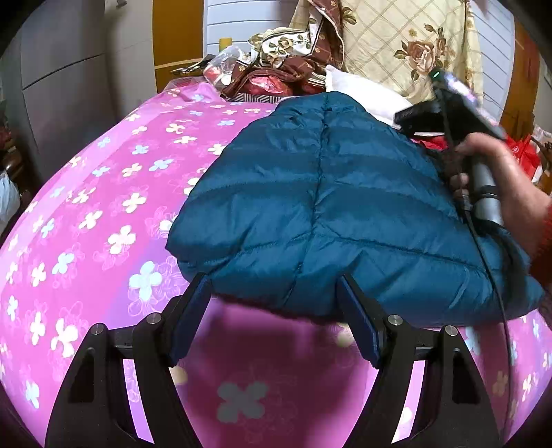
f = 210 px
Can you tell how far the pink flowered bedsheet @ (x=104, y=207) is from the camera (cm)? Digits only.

23.3

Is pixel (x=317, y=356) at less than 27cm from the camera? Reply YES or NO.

YES

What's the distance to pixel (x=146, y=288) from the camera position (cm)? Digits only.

16.4

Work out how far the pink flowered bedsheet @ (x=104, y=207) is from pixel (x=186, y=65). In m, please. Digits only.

1.060

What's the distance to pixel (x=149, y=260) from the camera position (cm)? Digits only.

18.5

